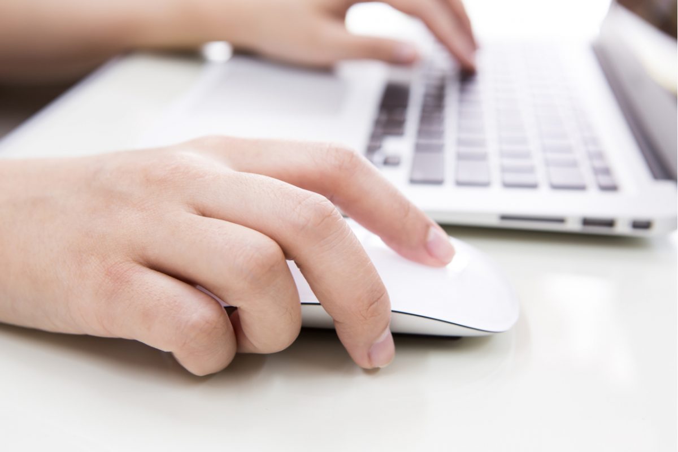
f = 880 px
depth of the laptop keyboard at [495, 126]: 0.414 m
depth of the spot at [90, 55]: 0.539 m
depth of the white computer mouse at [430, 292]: 0.309 m
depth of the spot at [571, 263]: 0.352 m
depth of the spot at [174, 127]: 0.424 m
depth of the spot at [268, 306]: 0.288 m
